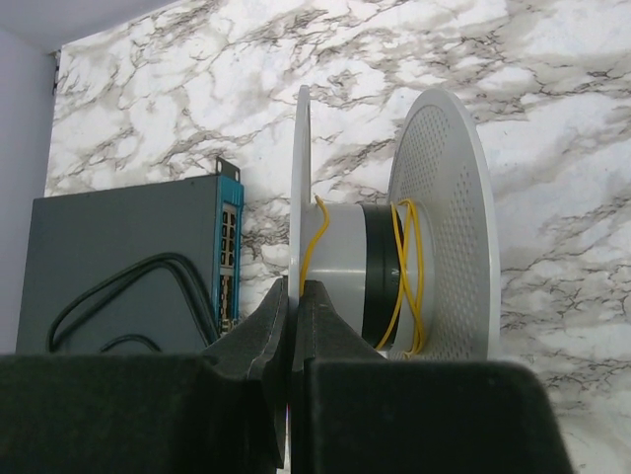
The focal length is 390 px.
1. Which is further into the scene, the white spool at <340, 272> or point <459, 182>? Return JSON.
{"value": "white spool at <340, 272>"}
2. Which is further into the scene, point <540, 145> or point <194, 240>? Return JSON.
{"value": "point <194, 240>"}
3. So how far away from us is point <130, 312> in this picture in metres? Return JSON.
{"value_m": 0.406}
